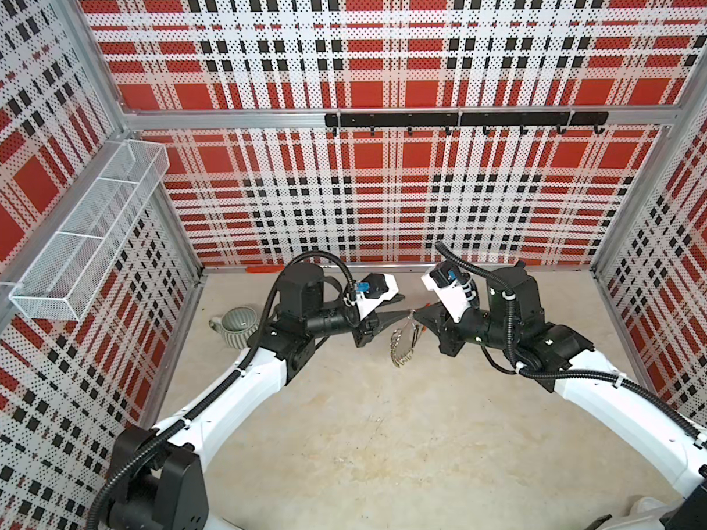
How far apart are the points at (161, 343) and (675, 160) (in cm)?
132.8
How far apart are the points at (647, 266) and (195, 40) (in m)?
1.138
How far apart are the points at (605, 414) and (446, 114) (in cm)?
68.6
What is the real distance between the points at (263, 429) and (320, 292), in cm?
44.4
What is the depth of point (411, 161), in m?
1.041
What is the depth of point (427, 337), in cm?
109.0
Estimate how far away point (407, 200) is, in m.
1.136
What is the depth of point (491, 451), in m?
0.895
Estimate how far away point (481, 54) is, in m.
0.844
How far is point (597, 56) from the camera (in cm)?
84.5
